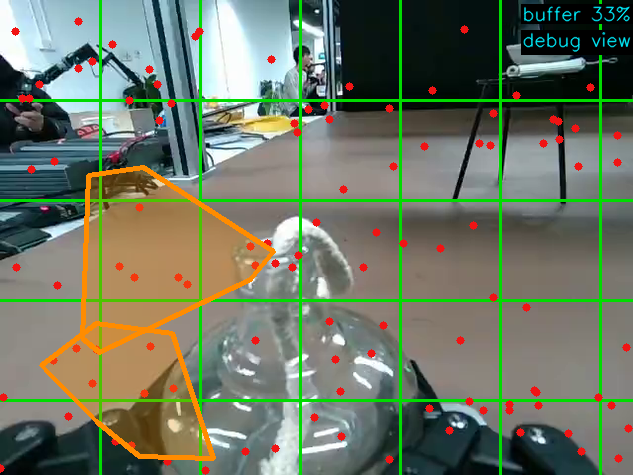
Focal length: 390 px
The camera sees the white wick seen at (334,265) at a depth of 13.3 cm.
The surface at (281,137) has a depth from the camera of 102.3 cm.
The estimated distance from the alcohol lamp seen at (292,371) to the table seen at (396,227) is 27.9 cm.
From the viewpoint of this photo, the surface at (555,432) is 9.2 cm away.
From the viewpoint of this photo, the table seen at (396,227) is 36.7 cm away.
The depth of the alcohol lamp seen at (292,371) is 10.5 cm.
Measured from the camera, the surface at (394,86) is 157.1 cm away.
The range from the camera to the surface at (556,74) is 36.8 cm.
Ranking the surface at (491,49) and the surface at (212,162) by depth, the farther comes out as the surface at (491,49).
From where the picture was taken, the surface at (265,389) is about 10.4 cm away.
